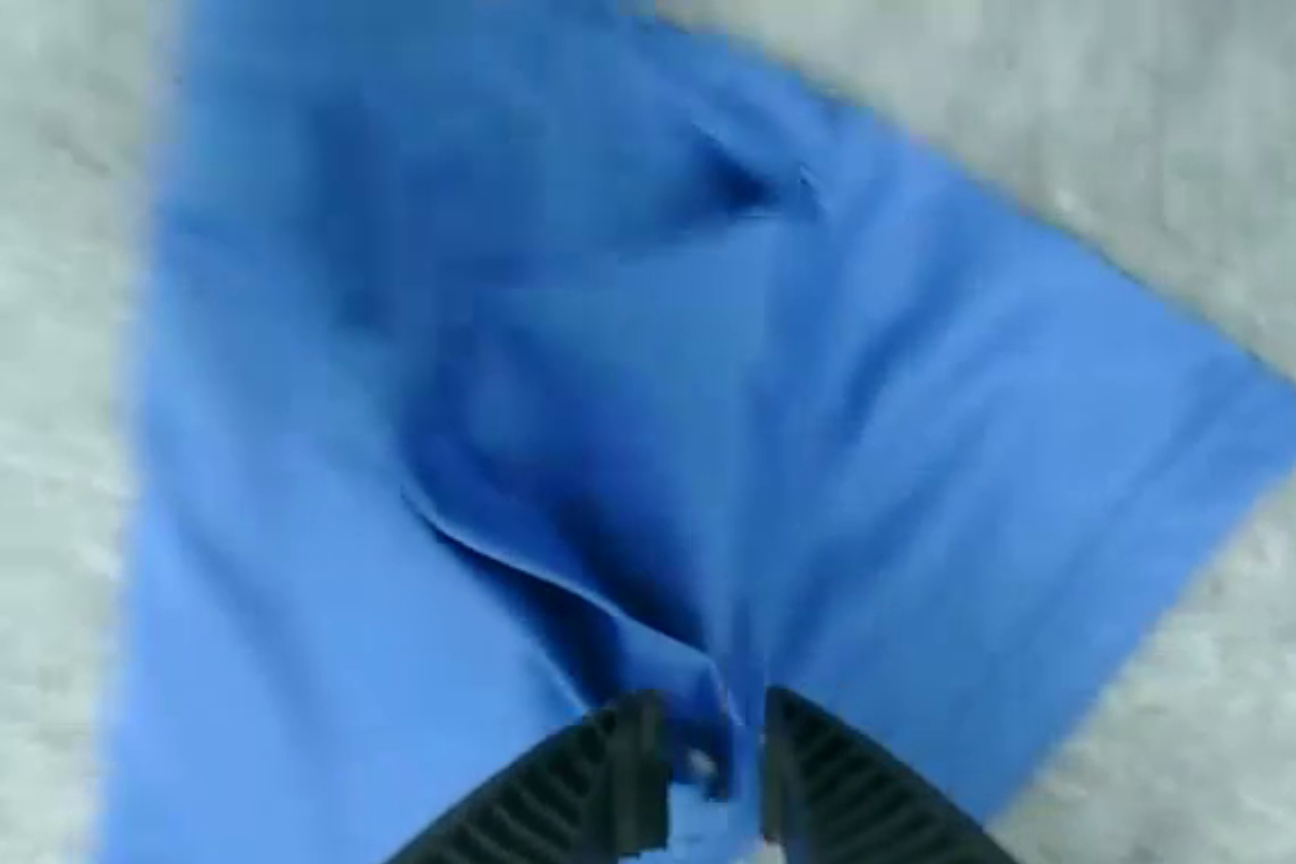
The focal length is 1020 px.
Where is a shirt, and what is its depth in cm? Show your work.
Location: (956, 453)
Endpoints: (130, 521), (1146, 628)
Apparent size = sqrt((1146 - 130)^2 + (628 - 521)^2) = 1022 px
True size: about 20.1 cm
Depth = focal length * true size / apparent size = 1020 * 20.1 / 1022 = 20.1 cm
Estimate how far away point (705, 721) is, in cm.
18.7
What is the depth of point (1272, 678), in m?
0.196
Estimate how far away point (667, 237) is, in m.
0.182
